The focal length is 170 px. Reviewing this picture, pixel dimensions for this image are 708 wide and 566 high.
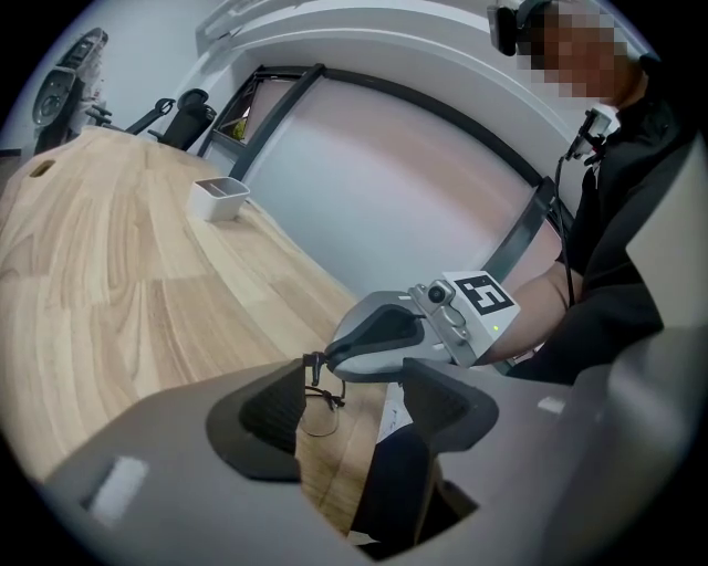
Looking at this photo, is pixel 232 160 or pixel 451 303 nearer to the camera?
pixel 451 303

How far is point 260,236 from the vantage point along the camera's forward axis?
0.427 metres

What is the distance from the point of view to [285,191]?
3.340 ft

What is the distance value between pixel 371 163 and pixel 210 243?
91.4 cm

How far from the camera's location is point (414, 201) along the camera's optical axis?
31.48 inches

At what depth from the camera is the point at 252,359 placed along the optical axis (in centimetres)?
16.2

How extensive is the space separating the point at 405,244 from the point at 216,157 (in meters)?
2.031

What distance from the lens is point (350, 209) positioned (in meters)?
0.907

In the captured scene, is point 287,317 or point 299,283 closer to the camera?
point 287,317

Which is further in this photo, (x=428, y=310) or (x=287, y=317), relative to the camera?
(x=287, y=317)

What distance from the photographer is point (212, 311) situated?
169 mm

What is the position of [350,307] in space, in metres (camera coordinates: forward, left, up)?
(0.439, 0.006, -0.076)

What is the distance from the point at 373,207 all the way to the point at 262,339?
0.855 meters

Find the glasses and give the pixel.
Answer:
[315,373]

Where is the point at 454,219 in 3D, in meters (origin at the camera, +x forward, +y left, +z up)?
(0.751, -0.520, 0.307)

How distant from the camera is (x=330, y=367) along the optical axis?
11.2 centimetres

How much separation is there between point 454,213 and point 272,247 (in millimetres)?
843

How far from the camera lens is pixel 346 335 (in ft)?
0.414
